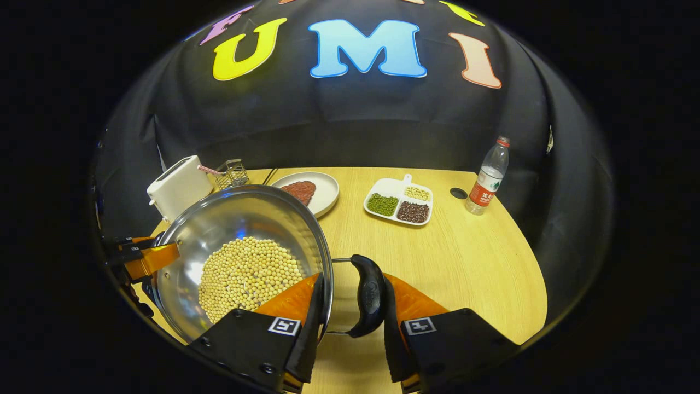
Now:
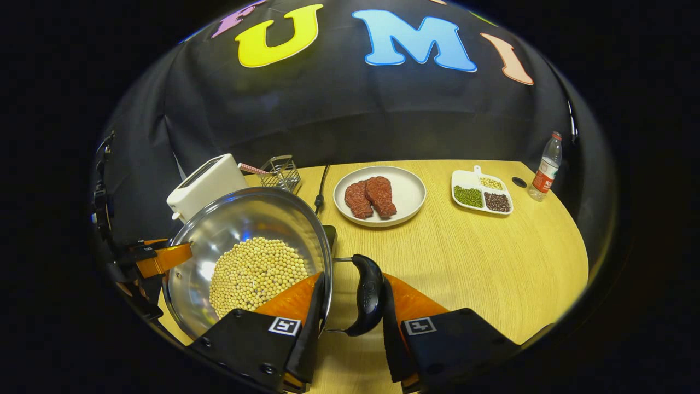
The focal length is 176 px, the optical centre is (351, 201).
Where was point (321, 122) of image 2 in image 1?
[271, 131]
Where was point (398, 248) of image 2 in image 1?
hidden
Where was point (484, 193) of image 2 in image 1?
[402, 203]
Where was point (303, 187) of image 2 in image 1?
hidden
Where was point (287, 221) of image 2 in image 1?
moved
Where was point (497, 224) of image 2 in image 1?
[404, 234]
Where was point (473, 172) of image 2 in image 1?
[402, 181]
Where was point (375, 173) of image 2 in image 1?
[306, 178]
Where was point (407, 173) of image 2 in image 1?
[331, 179]
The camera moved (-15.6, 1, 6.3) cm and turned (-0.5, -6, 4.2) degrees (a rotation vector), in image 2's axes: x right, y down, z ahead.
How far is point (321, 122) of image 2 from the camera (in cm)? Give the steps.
In image 1: (271, 131)
Lens distortion: too large to triangulate
Depth by eye ≈ 49.5 cm
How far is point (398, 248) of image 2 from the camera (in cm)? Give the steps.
In image 1: hidden, so can't triangulate
Depth by eye ≈ 29.7 cm
